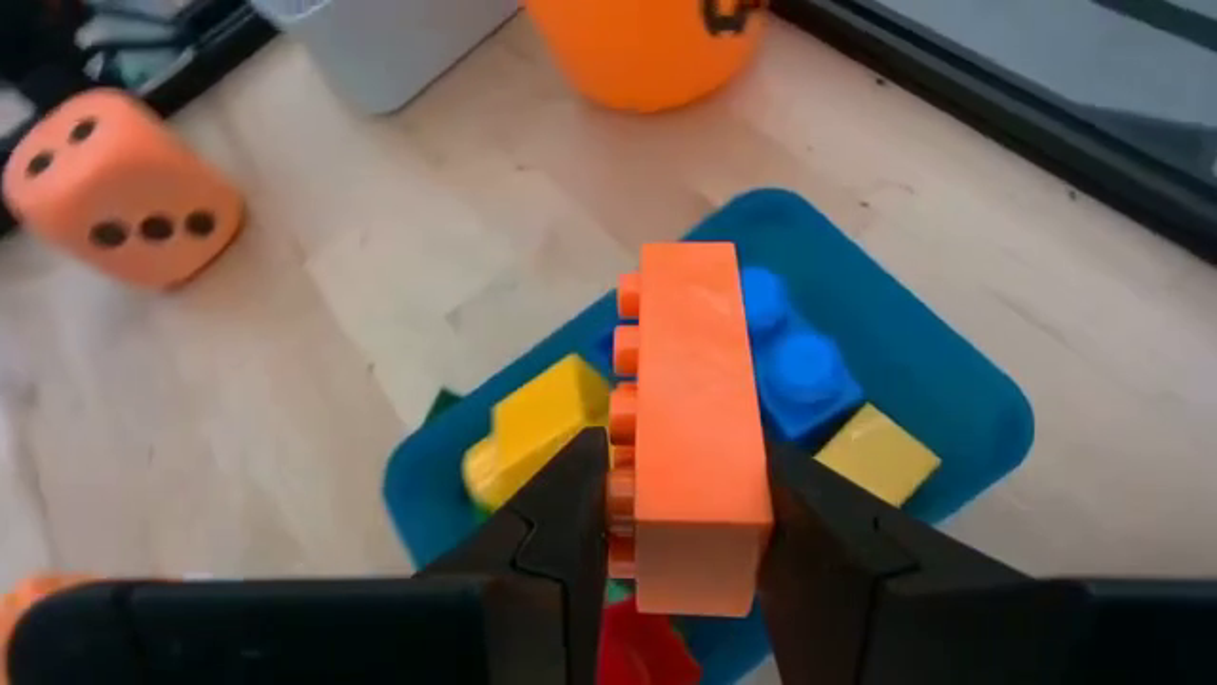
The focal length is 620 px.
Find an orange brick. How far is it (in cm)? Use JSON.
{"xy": [704, 510], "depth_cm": 8.5}
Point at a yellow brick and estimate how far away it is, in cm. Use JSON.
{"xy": [871, 453], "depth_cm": 21.0}
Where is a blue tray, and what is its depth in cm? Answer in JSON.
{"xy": [932, 381], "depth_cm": 20.6}
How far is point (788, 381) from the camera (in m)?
0.210
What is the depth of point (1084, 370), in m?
0.237
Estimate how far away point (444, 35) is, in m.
0.374
